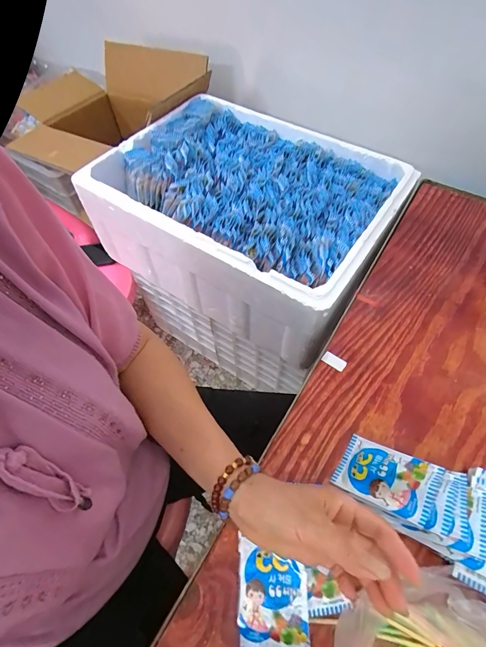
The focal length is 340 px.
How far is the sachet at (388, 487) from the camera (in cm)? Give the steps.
Endpoints: (330, 477), (435, 517)
Real span ~ 12.5 cm
Apparent span = sqrt((435 - 330)**2 + (517 - 477)**2) = 112 px
Distance from the camera = focal length * real span / apparent span = 340 * 12.5 / 112 = 37.9 cm
